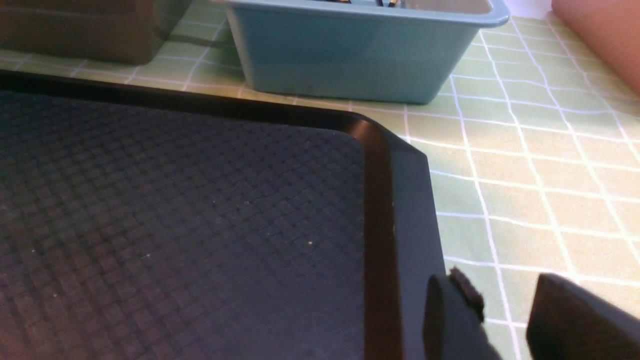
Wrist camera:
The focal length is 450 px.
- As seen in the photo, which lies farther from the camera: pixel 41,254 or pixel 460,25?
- pixel 460,25
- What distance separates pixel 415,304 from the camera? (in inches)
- around 8.2 inches
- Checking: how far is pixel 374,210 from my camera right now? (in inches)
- around 10.7 inches
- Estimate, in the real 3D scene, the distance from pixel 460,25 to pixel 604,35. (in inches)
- around 9.4 inches
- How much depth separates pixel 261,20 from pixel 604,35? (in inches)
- around 5.8 inches
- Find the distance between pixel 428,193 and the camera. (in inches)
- around 10.6 inches
